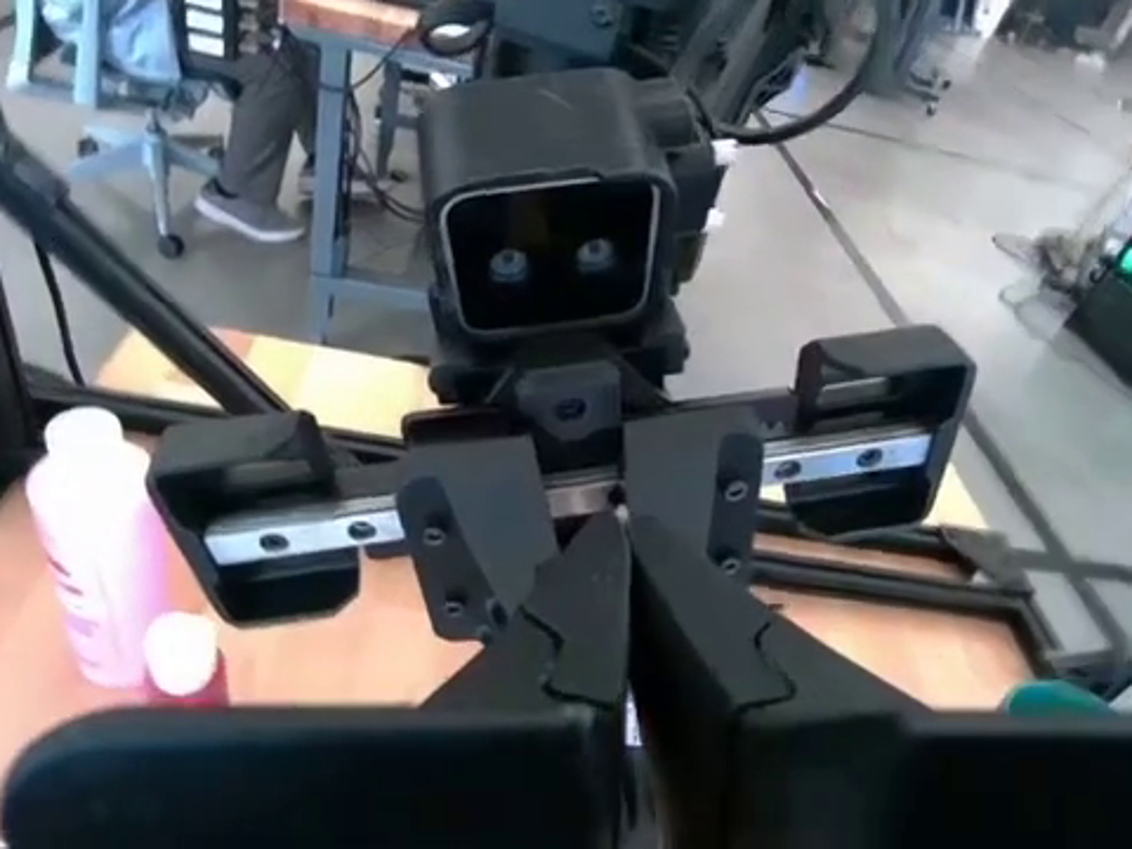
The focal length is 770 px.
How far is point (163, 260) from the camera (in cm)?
211.9
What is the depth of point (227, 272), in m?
2.139
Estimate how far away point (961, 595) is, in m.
0.577
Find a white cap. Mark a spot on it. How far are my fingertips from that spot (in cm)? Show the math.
Where the fingertips would meet: at (631, 549), depth ≈ 10.9 cm
White cap: at (180, 645), depth ≈ 32.2 cm
Ahead = object depth - fingertip depth = 32.2 - 10.9 = 21.3 cm
Right of the fingertips ≈ -17.0 cm
Down from the fingertips ≈ 7.7 cm
Distance = √(ahead² + right² + down²) = √(21.3² + (-17.0)² + 7.7²) = 28.3 cm
